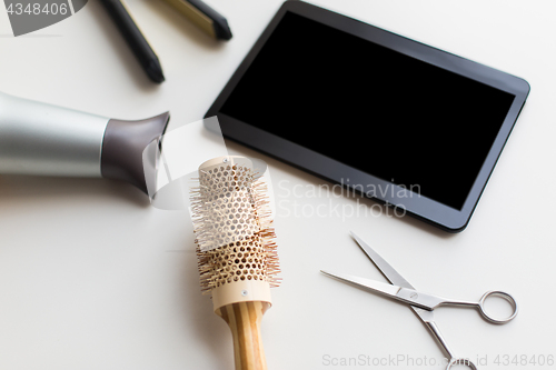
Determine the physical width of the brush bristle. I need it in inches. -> 2.1 in.
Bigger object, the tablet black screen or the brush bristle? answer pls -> The tablet black screen.
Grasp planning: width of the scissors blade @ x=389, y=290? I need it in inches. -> 0.4 in.
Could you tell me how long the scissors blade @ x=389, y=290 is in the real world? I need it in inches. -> 3.5 in.
